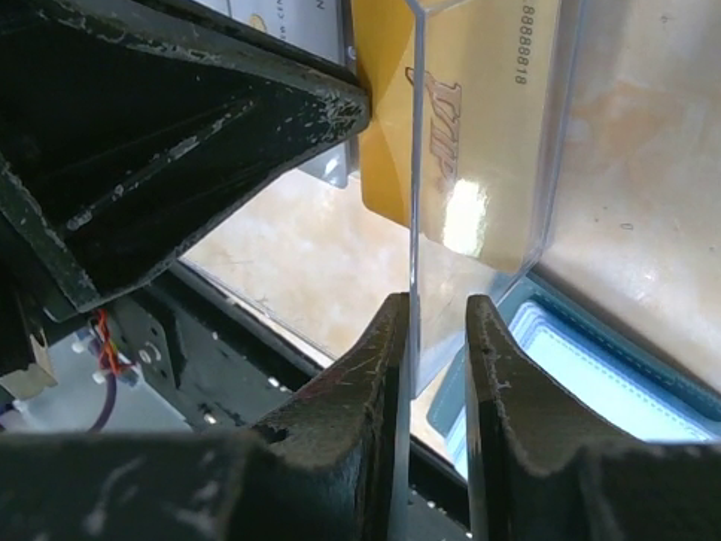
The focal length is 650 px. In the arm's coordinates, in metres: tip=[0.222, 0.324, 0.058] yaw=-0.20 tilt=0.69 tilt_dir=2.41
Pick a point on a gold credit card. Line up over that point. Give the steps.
Gold credit card: at (483, 78)
Spot straight below the gripper: (517, 241)
Gap right in the picture ≈ -0.007 m
Gap up in the picture ≈ 0.045 m
Picture right, in the arm's axes = (cos(yaw), sin(yaw)) = (cos(-0.20), sin(-0.20)) = (0.980, -0.199)
Picture up, in the arm's axes = (-sin(yaw), cos(yaw)) = (0.199, 0.980)
Move = gap right * picture right + gap up * picture up = -0.007 * (0.980, -0.199) + 0.045 * (0.199, 0.980) = (0.002, 0.045) m
Target = tip + move = (0.222, 0.324) + (0.002, 0.045) = (0.224, 0.369) m
Distance to move = sqrt(0.002^2 + 0.045^2) = 0.045 m
Lined up to begin with (within 0.02 m)? 0.045 >= 0.02, so no
